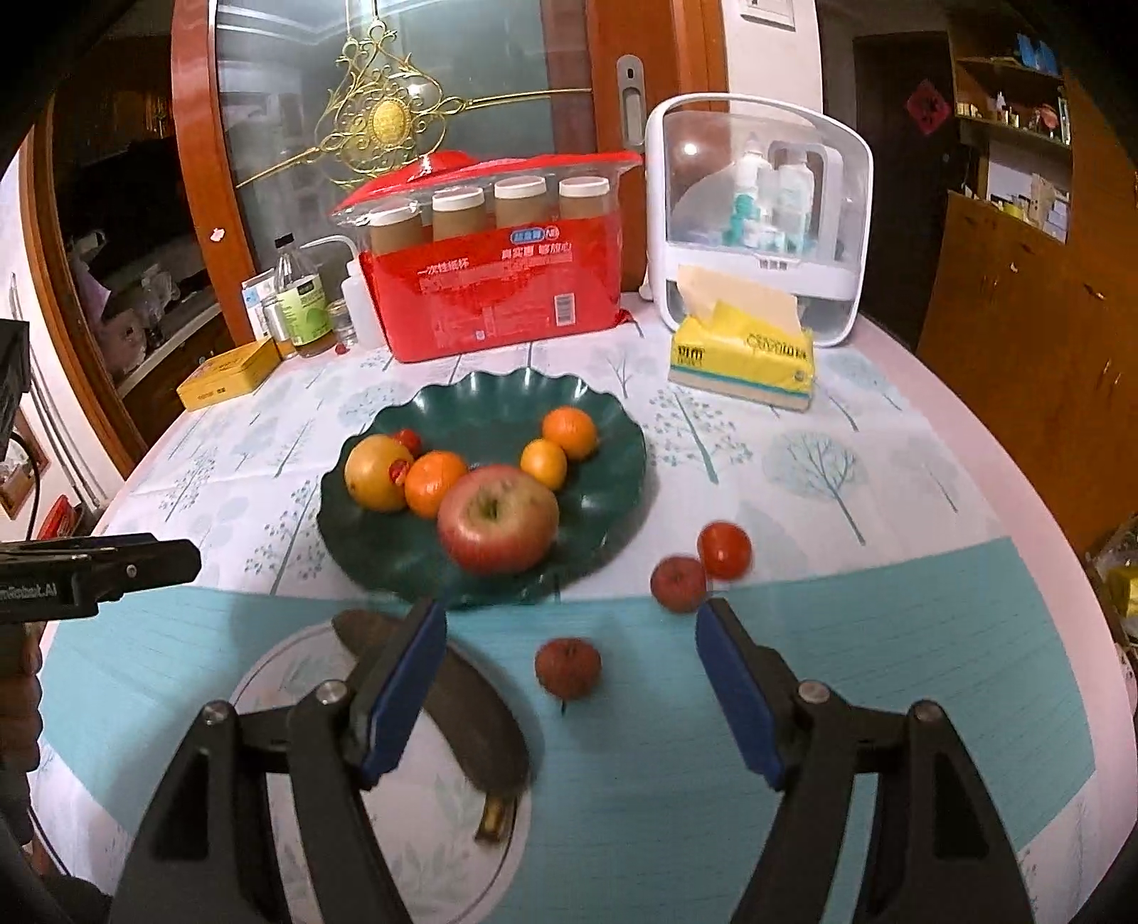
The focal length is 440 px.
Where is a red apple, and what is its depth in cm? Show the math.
Pixel: (499, 514)
Edge pixels: (437, 519), (558, 519)
Size in pixels = 558 - 437 = 121 px
Actual size ≈ 6.4 cm
Depth = focal length · actual size / size in pixels = 440 · 6.4 / 121 = 23.3 cm
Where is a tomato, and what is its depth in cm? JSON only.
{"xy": [725, 546], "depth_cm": 22.8}
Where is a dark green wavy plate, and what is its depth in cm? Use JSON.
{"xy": [484, 418], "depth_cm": 36.8}
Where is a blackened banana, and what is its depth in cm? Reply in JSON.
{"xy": [484, 736], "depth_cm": 16.4}
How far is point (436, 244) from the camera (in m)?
0.373
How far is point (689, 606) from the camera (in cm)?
21.6
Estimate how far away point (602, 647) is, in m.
0.219
